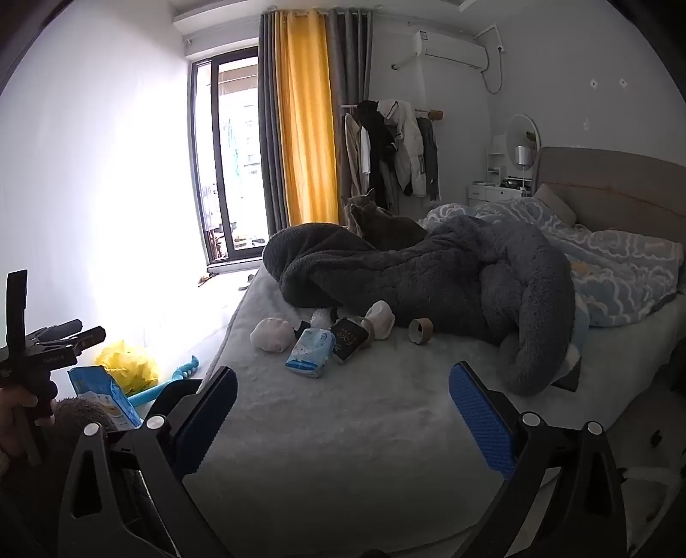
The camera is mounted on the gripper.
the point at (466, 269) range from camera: 0.51 meters
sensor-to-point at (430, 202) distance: 2.14 meters
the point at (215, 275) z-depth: 2.33 meters
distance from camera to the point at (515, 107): 1.63 meters
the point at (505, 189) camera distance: 1.82 meters
